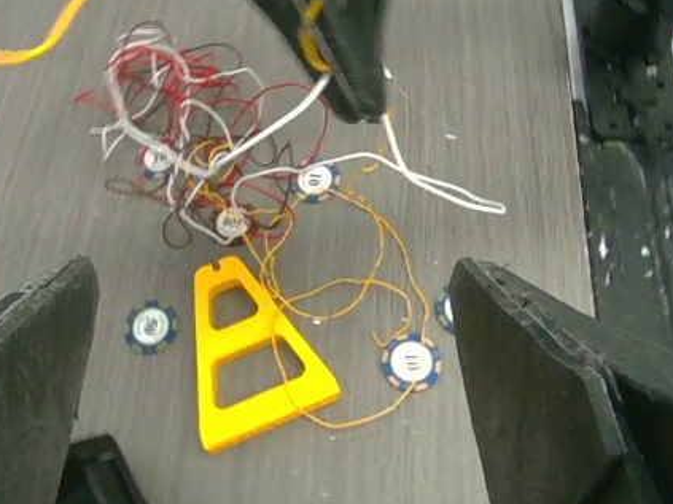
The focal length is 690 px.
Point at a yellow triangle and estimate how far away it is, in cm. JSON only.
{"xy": [229, 425], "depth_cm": 44.7}
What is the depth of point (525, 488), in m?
0.106
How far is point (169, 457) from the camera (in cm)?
45.7
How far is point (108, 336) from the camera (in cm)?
50.7
